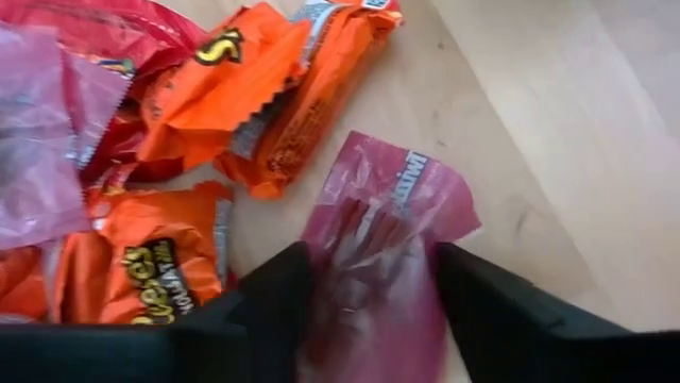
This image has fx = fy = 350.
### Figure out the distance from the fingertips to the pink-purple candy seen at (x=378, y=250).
1 centimetre away.

